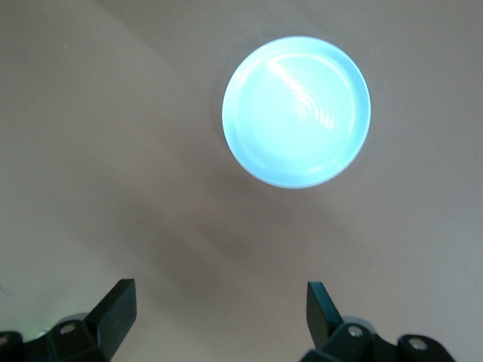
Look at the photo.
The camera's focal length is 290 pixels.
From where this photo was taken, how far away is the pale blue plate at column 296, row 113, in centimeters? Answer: About 37.6 centimeters
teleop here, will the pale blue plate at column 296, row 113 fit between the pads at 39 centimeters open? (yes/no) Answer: Yes
